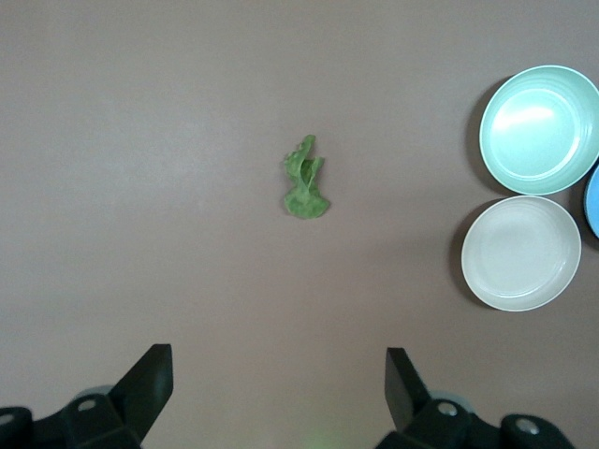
camera range to the surface at (412, 174) ... 60 cm
the surface at (438, 267) to the surface at (559, 368) dist ... 30 cm
the surface at (186, 418) range from camera ... 67 cm
est. distance the surface at (145, 285) to the surface at (186, 418) ... 26 cm
the surface at (130, 31) depth ... 56 cm
the surface at (145, 285) camera distance ... 63 cm
the surface at (350, 301) camera depth ... 64 cm
